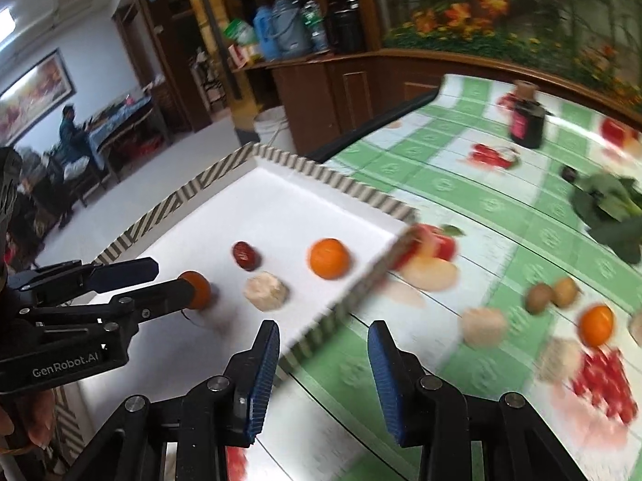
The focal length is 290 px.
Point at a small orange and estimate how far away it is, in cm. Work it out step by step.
Location: (202, 296)
Opposite edges: (190, 270), (203, 308)
Size in pixels = sqrt((203 - 190)^2 + (308 - 270)^2) = 40 px
True size ≈ 3.1 cm
Distance from the camera = focal length * true size / size in pixels = 290 * 3.1 / 40 = 22.5 cm
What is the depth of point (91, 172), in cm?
259.5
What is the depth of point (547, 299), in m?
0.15
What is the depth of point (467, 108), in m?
0.40
